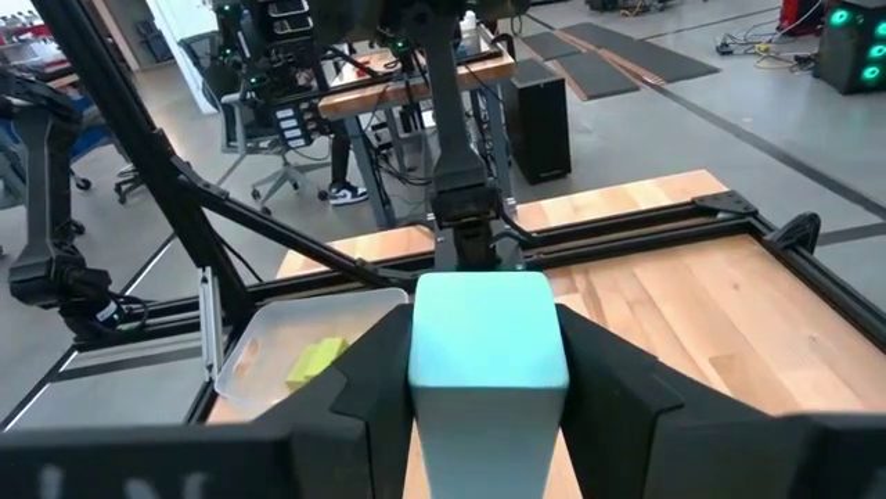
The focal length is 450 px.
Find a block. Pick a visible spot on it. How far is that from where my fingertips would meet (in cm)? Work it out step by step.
Where the fingertips would meet: pixel (484, 320), depth: about 10.9 cm
Block: pixel (487, 355), depth: about 8.3 cm
Forward = object depth - fingertip depth = 8.3 - 10.9 = -2.6 cm
Right of the fingertips: about -0.2 cm
Down from the fingertips: about 0.2 cm
Total distance = sqrt(forward^2 + right^2 + down^2) = sqrt((-2.6)^2 + (-0.2)^2 + 0.2^2) = 2.6 cm
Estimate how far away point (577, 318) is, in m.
0.09
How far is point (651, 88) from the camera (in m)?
3.43
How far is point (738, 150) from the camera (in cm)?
242.1
